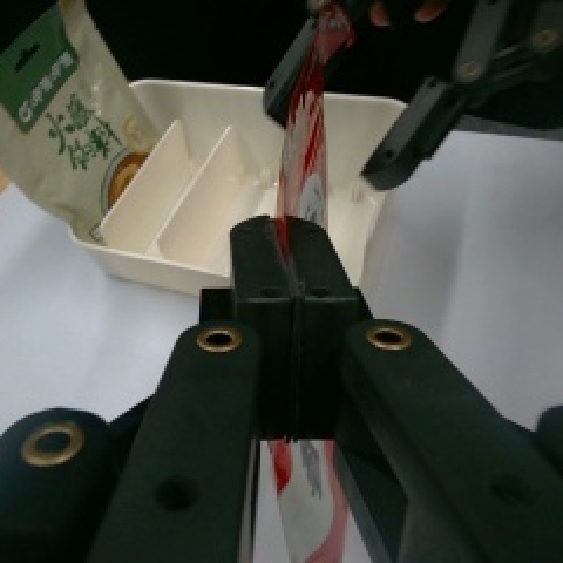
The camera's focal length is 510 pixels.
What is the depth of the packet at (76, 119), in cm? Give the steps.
True size ~ 12.5 cm
Endpoints: (6, 50), (133, 176)
Size in pixels = sqrt((133 - 6)**2 + (176 - 50)**2) = 179 px
Depth = focal length * true size / size in pixels = 510 * 12.5 / 179 = 35.6 cm
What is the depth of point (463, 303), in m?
0.35
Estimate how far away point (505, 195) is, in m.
0.40
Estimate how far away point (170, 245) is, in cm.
35.9
